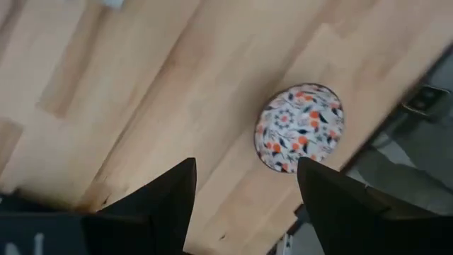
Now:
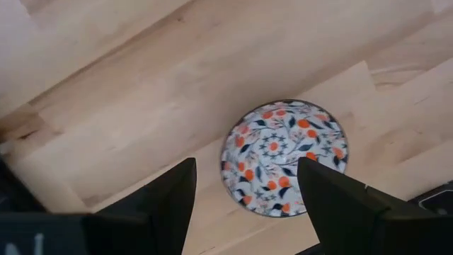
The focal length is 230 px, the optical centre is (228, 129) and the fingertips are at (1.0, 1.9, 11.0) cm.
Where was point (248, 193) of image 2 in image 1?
[283, 161]
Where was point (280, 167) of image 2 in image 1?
[296, 131]
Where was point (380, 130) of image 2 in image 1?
[356, 65]
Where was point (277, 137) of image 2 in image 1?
[283, 111]
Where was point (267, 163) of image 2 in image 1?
[285, 133]
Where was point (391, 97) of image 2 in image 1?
[355, 38]
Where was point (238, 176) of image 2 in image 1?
[270, 154]
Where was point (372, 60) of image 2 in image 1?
[329, 19]
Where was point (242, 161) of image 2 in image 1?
[268, 140]
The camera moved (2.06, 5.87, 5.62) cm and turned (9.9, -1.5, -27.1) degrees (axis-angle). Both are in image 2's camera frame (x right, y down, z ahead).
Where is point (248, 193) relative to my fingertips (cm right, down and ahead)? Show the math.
Same point in image 1: (283, 161)
Lens distortion: small
Corrected for the turn = (283, 161) rotated by (-9.9, 1.5, 27.1) degrees = (261, 226)
Parallax in y = 226 - 193 = 33 px
Pixels from centre = 226 - 129 = 97 px
Depth = (focal length * move down - pixels from centre * move ahead) / parallax = (230 * 5.87 - 97 * 5.62) / 33 = (1350.1 - 545.14) / 33 = 804.96 / 33 = 24.4 cm
Right of the camera = (x - centre x) * depth / focal length = (248 - 228) * 24.4 / 230 = 2.1 cm
Down from the camera = (y - centre y) * depth / focal length = (193 - 129) * 24.4 / 230 = 6.8 cm
Offset = (right, down, depth) - fingertips = (2.1, 6.8, 24.4) - (1.0, 1.9, 11.0) = (1.1, 4.9, 13.4) cm
Would closing now pinch that exact spot? no
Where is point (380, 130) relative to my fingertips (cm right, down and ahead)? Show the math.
Same point in image 1: (356, 65)
Lens distortion: small
Corrected for the turn = (356, 65) rotated by (-9.9, 1.5, 27.1) degrees = (369, 170)
Parallax in y = 170 - 130 = 40 px
Pixels from centre = 170 - 129 = 41 px
Depth = (focal length * move down - pixels from centre * move ahead) / parallax = (230 * 5.87 - 41 * 5.62) / 40 = (1350.1 - 230.42) / 40 = 1119.68 / 40 = 28.0 cm
Right of the camera: about 18.7 cm
Down from the camera: about 0.1 cm
Offset = (right, down, depth) - fingertips = (18.7, 0.1, 28.0) - (1.0, 1.9, 11.0) = (17.7, -1.8, 17.0) cm
Would closing now pinch that exact spot? no
